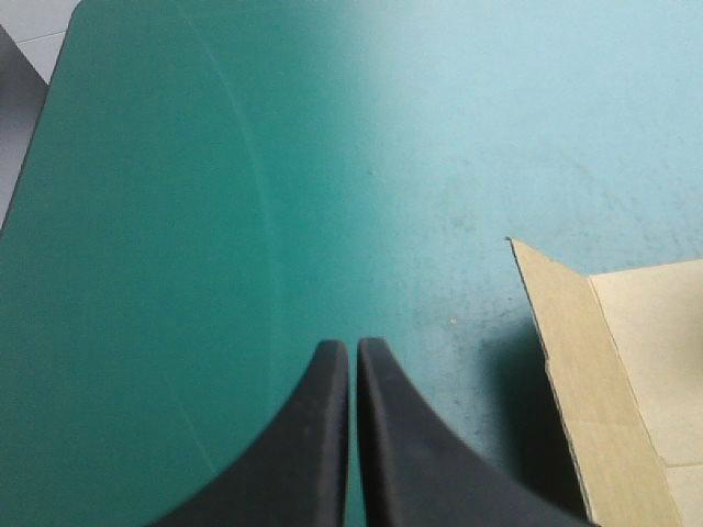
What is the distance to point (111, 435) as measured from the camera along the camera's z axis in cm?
31.3

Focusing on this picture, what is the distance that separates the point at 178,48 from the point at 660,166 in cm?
39.0

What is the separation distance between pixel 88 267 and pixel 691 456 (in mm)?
374

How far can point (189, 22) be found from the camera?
49.3 centimetres

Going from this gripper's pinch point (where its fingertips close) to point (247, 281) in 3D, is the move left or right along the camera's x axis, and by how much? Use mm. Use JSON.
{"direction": "left", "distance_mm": 66}

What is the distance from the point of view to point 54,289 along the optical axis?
14.46 inches

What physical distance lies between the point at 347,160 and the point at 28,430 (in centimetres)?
26.2

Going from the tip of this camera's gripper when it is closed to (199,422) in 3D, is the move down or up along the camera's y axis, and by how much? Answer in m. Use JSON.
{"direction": "down", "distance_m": 0.074}

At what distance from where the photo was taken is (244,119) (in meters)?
0.427

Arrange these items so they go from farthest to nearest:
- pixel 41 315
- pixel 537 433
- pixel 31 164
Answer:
1. pixel 31 164
2. pixel 41 315
3. pixel 537 433

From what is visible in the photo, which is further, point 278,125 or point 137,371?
point 278,125

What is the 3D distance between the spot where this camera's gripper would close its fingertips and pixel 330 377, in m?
0.024

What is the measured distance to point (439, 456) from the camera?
73mm

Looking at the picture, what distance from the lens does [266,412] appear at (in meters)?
0.310

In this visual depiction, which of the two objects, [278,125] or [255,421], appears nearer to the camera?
[255,421]

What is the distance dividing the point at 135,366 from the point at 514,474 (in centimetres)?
22.5

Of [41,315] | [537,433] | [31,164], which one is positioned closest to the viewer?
[537,433]

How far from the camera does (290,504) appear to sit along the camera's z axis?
6.2cm

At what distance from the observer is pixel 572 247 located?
13.46 inches

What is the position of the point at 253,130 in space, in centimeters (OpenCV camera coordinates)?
(-7.3, -8.2, 42.0)

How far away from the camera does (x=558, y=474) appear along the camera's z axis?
0.915 ft

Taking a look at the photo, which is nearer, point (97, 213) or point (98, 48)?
point (97, 213)

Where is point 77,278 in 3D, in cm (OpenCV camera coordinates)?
(-18.2, 2.8, 36.9)

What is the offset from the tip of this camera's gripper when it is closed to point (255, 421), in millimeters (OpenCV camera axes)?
(-53, 73, 188)

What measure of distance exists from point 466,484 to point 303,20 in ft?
1.541

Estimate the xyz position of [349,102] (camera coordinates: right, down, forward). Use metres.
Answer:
(0.002, -0.105, 0.423)

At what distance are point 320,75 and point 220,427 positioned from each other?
10.98 inches
